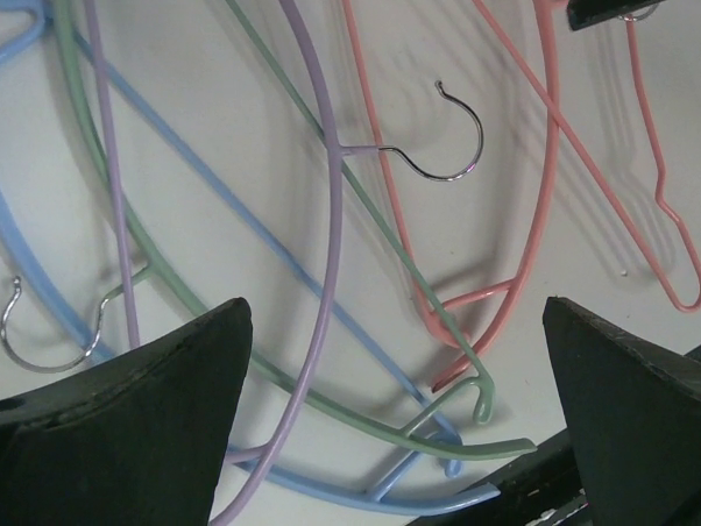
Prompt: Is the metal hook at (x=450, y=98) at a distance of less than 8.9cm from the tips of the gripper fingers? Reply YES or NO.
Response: NO.

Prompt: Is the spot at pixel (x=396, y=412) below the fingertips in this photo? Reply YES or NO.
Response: YES.

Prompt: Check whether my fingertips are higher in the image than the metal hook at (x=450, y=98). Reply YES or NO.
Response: NO.

